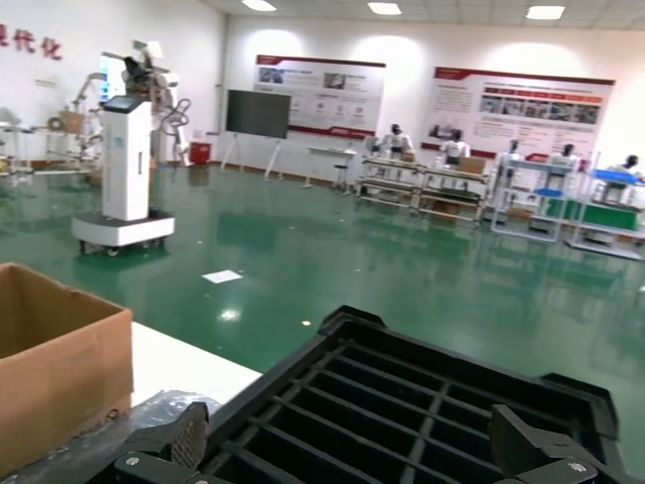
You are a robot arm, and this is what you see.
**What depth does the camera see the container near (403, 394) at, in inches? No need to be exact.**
The range from the camera to the container near (403, 394) is 18 inches.

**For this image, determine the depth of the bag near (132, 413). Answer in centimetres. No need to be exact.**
In camera coordinates, the bag near (132, 413) has a depth of 52 centimetres.

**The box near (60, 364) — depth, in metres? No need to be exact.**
Relative to the camera, the box near (60, 364) sits at a depth of 0.41 metres.

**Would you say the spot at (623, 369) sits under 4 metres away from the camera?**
Yes

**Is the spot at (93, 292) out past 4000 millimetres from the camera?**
No

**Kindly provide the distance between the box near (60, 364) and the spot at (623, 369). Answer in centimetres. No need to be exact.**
distance from the box near (60, 364) to the spot at (623, 369) is roughly 314 centimetres

